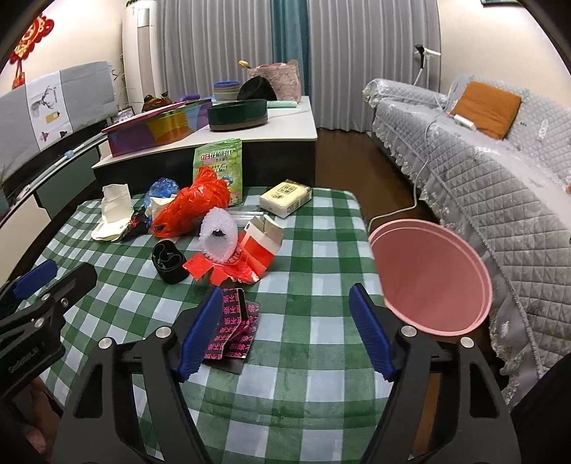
- What's the camera's distance to point column 233, row 53?
- 153.7 centimetres
- What distance is point column 166, row 100 from the camera at?
- 46.4 centimetres
- Figure out whether point column 126, row 141 or point column 207, row 265 is nearer the camera.
- point column 207, row 265
- Distance from camera to point column 415, row 87 minus distance to point column 286, row 360: what is it?
- 105.6 centimetres
- Find the distance between point column 357, row 180 and the camera.
- 115.4 centimetres
